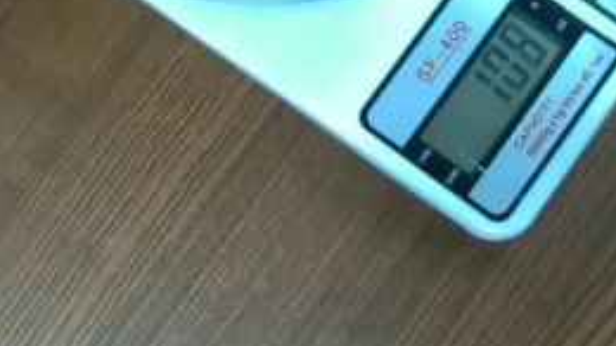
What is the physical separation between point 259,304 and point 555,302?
96mm

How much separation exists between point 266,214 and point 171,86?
57 mm

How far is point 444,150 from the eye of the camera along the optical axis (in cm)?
23.6

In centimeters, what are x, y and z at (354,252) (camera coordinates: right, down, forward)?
(1.5, 2.6, 25.5)

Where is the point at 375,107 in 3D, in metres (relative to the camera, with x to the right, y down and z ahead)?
(0.021, -0.020, 0.238)

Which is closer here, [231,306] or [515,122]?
[515,122]

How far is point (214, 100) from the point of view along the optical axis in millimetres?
270

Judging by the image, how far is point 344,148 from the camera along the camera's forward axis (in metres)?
0.261

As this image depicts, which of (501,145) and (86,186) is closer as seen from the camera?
(501,145)

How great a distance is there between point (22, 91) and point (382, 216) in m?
0.137

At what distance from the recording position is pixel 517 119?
0.775 feet

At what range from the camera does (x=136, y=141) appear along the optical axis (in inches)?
10.66

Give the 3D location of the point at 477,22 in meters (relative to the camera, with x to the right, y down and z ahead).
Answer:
(0.053, -0.047, 0.239)

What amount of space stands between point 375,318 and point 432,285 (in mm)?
21

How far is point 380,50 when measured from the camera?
240 millimetres

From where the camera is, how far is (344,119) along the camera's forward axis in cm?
23.9

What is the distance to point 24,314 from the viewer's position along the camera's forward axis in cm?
26.6

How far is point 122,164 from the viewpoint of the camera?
27.0cm

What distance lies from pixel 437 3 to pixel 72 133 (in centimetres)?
13.4

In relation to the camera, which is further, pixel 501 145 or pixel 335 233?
pixel 335 233

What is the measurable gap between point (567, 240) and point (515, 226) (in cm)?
2.5
